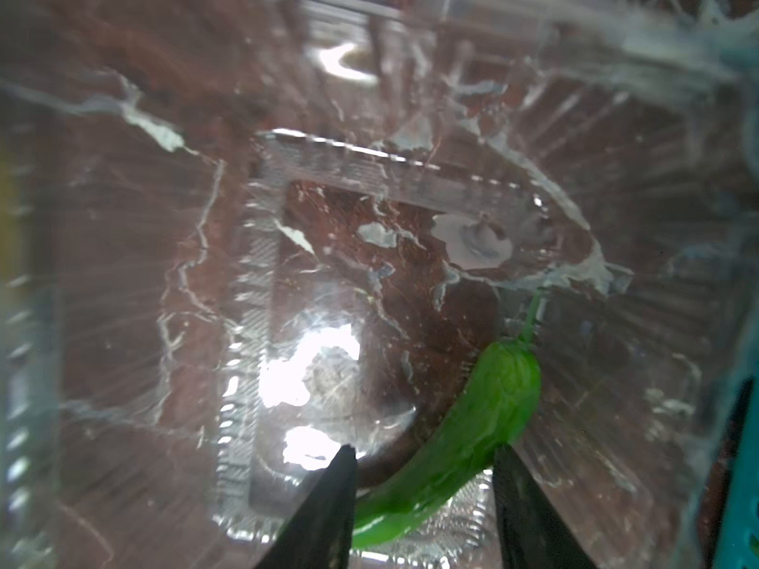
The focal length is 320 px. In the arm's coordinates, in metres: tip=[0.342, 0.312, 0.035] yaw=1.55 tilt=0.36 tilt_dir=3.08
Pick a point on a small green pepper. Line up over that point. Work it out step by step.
Small green pepper: pixel (488, 416)
Going straight down, the gripper lands at: (423, 423)
Gap right in the picture ~ 0.020 m
Gap up in the picture ~ 0.010 m
Picture right, in the arm's axes = (cos(yaw), sin(yaw)) = (cos(1.55), sin(1.55)) = (0.021, 1.000)
Picture up, in the arm's axes = (-sin(yaw), cos(yaw)) = (-1.000, 0.021)
Move = gap right * picture right + gap up * picture up = 0.020 * (0.021, 1.000) + 0.010 * (-1.000, 0.021) = (-0.010, 0.020) m
Goal = tip + move = (0.342, 0.312) + (-0.010, 0.020) = (0.332, 0.332) m
Length of the move = sqrt((-0.010)**2 + 0.020**2) = 0.022 m
Lined up before moving (within 0.02 m)? 0.022 >= 0.02, so no
